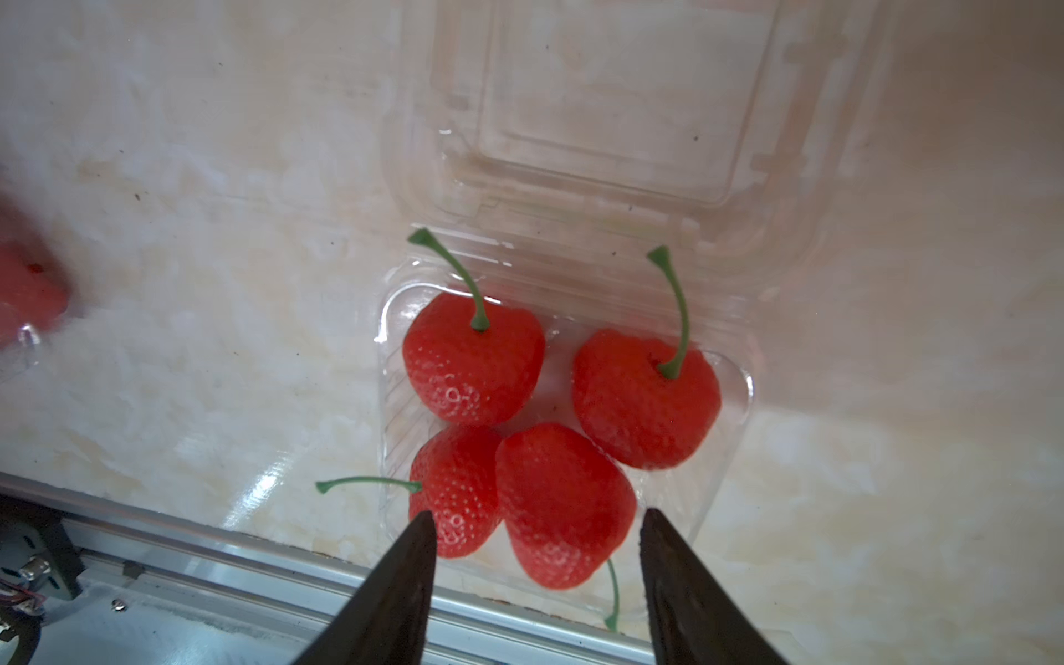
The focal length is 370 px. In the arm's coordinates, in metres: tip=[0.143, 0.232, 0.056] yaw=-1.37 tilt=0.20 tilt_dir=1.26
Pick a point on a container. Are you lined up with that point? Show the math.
Container: at (596, 130)
Where the gripper would land: (536, 522)
Error right in the image ≈ 0.009 m
Error up in the image ≈ 0.092 m
Image right, in the arm's axes = (cos(yaw), sin(yaw)) = (cos(-1.37), sin(-1.37)) = (0.199, -0.980)
Image up, in the arm's axes = (-sin(yaw), cos(yaw)) = (0.980, 0.199)
Move = error right · image right + error up · image up = 0.009 · (0.199, -0.980) + 0.092 · (0.980, 0.199) = (0.092, 0.009) m
Target = tip + move = (0.143, 0.232) + (0.092, 0.009) = (0.235, 0.241) m
Length of the move = √(0.092² + 0.009²) = 0.092 m
Lined up (within 0.02 m)? 0.092 ≥ 0.02, so no
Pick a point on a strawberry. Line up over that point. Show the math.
Strawberry: at (567, 497)
Where the gripper would land: (536, 522)
Error right in the image ≈ 0.007 m
Error up in the image ≈ 0.006 m
Image right, in the arm's axes = (cos(yaw), sin(yaw)) = (cos(-1.37), sin(-1.37)) = (0.199, -0.980)
Image up, in the arm's axes = (-sin(yaw), cos(yaw)) = (0.980, 0.199)
Move = error right · image right + error up · image up = 0.007 · (0.199, -0.980) + 0.006 · (0.980, 0.199) = (0.007, -0.006) m
Target = tip + move = (0.143, 0.232) + (0.007, -0.006) = (0.150, 0.226) m
Length of the move = √(0.007² + (-0.006)²) = 0.009 m
Lined up already (within 0.02 m)? 0.009 < 0.02, so yes
